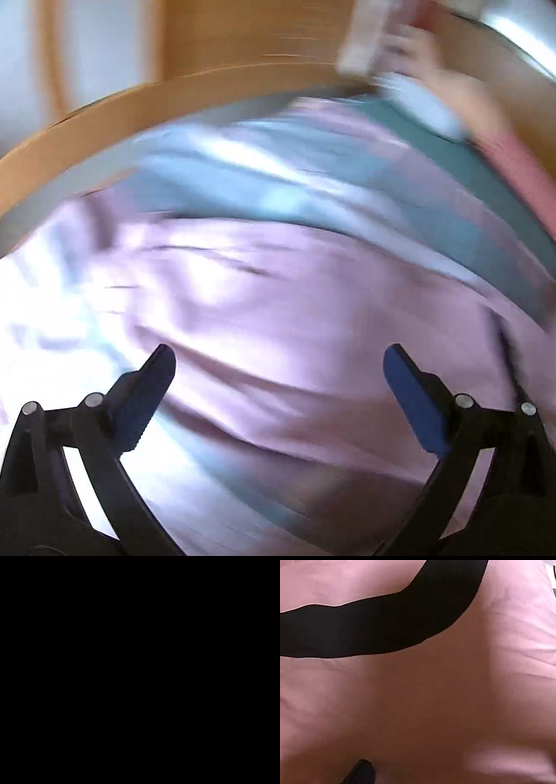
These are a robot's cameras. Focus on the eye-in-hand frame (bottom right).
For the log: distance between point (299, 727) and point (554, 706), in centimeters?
15.0 centimeters.
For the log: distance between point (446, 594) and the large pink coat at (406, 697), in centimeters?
7.9 centimeters.
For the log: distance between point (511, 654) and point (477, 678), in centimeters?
2.8 centimeters.
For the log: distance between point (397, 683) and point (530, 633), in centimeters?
9.1 centimeters.
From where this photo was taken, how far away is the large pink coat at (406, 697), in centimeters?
12.4 centimeters.
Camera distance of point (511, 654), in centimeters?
12.8 centimeters.
